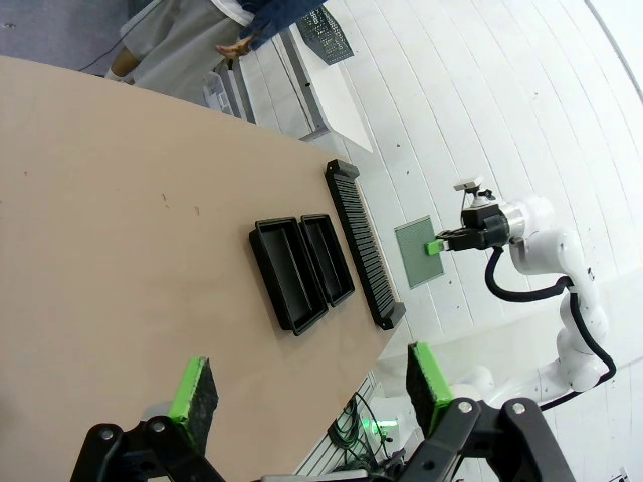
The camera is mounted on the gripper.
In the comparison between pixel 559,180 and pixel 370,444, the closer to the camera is pixel 370,444.
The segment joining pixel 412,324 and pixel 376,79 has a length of 1.5 metres.
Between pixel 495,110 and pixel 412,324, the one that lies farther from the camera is pixel 412,324.
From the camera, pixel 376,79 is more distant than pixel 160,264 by 1.7 metres.
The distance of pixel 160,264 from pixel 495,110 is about 2.0 metres.
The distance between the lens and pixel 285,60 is 2.4 metres.
